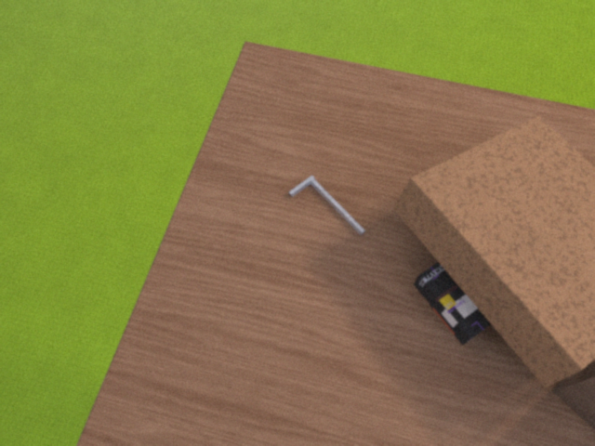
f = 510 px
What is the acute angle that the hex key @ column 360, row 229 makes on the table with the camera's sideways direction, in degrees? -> 50
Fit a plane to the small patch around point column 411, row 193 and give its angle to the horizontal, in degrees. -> 77
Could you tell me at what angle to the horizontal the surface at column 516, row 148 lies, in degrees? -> 13
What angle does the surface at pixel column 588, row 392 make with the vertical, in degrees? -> 0
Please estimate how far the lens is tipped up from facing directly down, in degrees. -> 26
